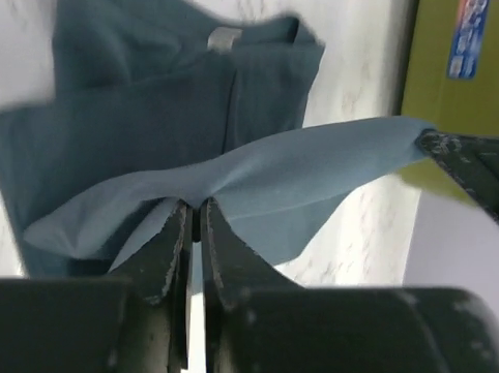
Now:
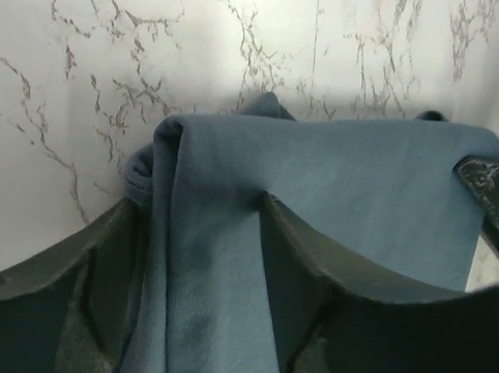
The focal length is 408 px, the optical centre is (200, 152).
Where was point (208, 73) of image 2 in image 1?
out of view
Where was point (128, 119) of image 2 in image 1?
out of view
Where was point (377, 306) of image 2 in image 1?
on the gripper
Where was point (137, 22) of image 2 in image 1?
out of view
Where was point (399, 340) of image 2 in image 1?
on the gripper
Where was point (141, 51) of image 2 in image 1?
out of view
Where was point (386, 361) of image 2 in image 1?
on the gripper
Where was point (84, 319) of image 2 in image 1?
on the gripper
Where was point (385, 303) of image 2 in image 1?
on the gripper
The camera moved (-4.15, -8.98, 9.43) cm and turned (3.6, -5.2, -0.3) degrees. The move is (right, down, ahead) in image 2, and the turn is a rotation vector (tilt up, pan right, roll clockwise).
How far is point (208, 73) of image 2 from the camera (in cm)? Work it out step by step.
Same point in image 1: out of view, so can't triangulate
Depth by eye ≈ 16.0 cm
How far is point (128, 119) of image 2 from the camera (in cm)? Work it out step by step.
Same point in image 1: out of view, so can't triangulate
Depth by eye ≈ 14.5 cm
